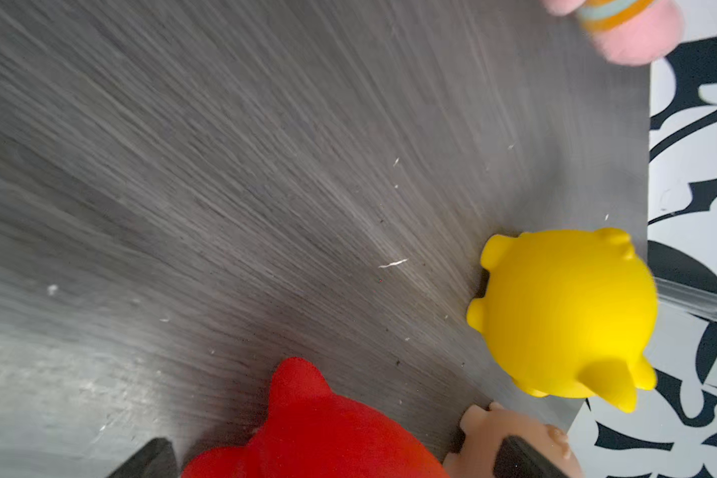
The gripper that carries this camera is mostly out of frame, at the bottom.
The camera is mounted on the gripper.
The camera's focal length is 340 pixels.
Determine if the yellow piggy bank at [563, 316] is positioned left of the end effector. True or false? false
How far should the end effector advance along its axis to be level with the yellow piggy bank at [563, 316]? roughly 11.3 centimeters
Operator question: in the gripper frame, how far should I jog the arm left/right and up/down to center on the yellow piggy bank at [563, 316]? right: 14.6 centimeters and down: 3.4 centimeters
